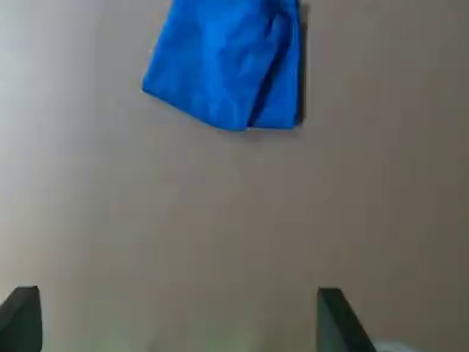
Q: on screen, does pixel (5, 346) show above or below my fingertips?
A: Pixel (5, 346) appears below the fingertips in the picture.
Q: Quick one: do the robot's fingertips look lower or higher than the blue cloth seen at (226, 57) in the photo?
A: The robot's fingertips are lower in the photo.
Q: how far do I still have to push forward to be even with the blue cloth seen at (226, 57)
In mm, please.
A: About 325 mm, forward only.
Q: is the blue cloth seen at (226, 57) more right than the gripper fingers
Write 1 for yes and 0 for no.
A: 1
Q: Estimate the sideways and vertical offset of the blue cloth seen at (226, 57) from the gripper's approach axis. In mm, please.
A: It's 26 mm right and 89 mm up.
